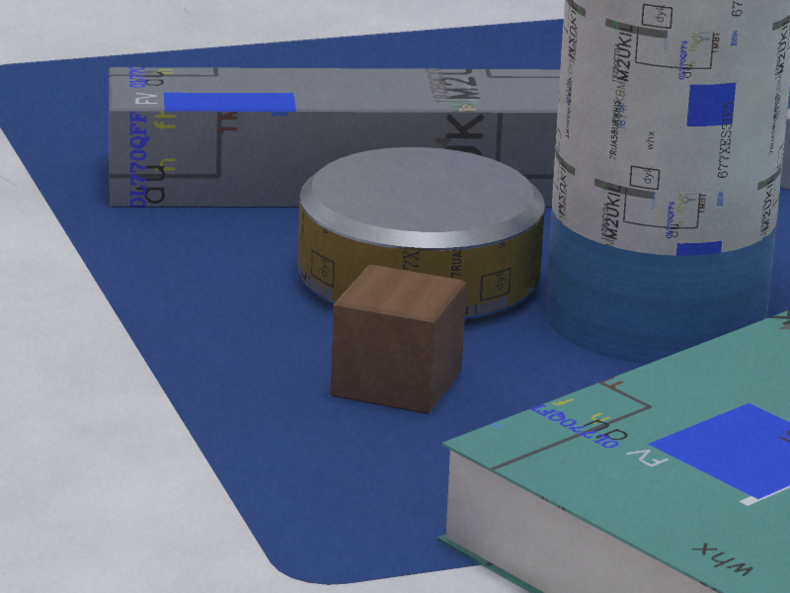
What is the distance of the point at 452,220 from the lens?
3.448 ft

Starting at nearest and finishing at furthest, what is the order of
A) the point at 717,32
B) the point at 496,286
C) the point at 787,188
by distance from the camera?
the point at 717,32 < the point at 496,286 < the point at 787,188

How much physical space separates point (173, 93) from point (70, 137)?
3.02 inches

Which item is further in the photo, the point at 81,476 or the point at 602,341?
the point at 602,341

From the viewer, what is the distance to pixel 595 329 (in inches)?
40.88

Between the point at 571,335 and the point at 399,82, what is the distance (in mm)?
156

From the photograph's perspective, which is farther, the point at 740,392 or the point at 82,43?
the point at 82,43

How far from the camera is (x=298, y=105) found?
1.13 m

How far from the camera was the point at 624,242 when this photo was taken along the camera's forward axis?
1021 mm

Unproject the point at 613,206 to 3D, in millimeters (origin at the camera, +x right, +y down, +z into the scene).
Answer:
(72, -30, 1018)

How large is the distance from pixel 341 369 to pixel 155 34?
13.91 inches

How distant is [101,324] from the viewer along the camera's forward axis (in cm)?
104.9

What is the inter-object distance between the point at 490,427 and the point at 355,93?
0.856 feet

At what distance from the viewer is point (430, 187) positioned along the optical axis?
1077 mm

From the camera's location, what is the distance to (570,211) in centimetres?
103.4

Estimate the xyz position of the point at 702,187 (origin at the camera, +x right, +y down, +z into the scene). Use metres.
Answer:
(0.100, -0.035, 1.010)

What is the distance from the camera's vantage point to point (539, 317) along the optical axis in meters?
1.07
